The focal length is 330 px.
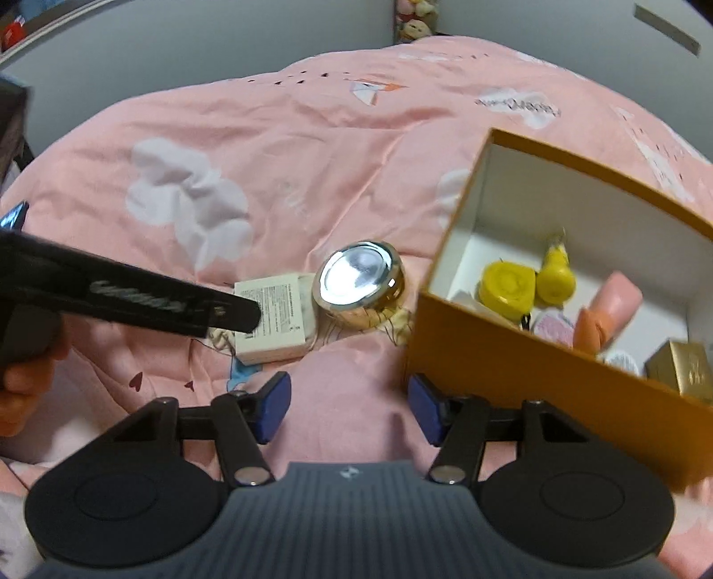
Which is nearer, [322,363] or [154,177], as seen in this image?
[322,363]

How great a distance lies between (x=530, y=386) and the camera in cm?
13.7

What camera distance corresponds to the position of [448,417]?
9.4 centimetres

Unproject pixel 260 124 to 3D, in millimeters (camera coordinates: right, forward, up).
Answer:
(-108, 338, 203)

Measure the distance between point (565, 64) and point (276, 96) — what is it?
191.3cm

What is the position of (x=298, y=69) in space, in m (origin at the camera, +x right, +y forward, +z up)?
(-0.119, 0.593, 0.503)

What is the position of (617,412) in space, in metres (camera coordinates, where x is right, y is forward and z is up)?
(0.136, 0.124, -0.058)

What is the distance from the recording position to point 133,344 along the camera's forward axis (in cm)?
21.5

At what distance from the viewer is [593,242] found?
0.275 meters

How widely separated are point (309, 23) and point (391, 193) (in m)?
1.547

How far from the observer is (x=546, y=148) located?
239 millimetres

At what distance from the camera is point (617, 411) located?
0.408ft

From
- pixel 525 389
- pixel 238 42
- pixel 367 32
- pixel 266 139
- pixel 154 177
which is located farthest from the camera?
pixel 367 32

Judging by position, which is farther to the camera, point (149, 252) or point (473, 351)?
point (149, 252)

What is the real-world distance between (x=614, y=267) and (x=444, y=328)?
273 mm

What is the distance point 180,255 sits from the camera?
264 mm

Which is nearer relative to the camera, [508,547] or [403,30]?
[508,547]

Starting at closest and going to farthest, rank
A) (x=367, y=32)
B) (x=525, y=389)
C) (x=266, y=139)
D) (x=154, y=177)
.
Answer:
(x=525, y=389) < (x=154, y=177) < (x=266, y=139) < (x=367, y=32)

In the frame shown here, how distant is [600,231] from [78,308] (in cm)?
39.0

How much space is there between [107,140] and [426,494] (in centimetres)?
37.2

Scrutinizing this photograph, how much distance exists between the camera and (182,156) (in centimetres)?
28.0

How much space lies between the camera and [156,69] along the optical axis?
88.0cm
